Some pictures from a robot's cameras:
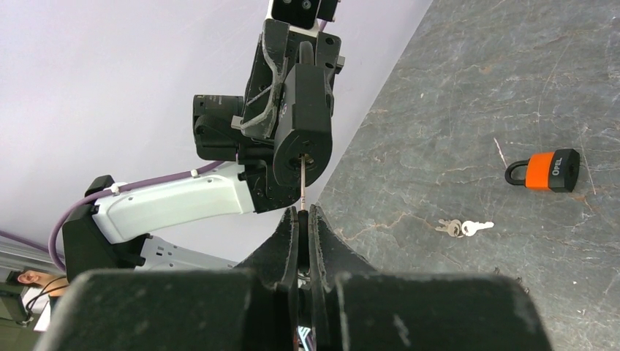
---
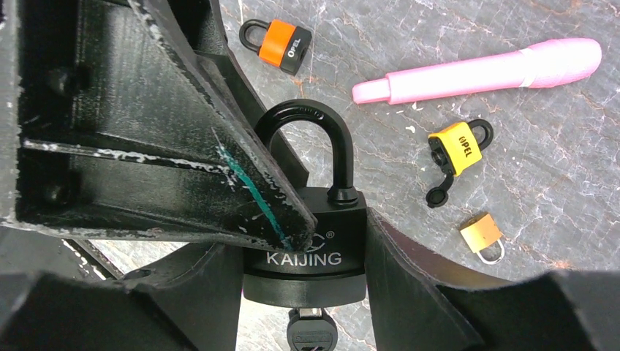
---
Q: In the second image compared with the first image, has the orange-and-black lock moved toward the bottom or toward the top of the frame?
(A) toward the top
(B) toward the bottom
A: (A) toward the top
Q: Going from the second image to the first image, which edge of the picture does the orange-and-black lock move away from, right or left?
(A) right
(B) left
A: (B) left
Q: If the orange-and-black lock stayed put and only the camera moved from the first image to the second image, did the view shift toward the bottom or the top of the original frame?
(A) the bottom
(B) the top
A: (A) the bottom
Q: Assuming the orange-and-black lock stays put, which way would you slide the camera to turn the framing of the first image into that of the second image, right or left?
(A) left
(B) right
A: (B) right
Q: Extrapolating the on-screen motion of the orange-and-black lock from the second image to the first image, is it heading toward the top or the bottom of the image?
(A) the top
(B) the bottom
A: (B) the bottom
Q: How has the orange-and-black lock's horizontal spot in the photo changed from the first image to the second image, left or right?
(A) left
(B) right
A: (A) left
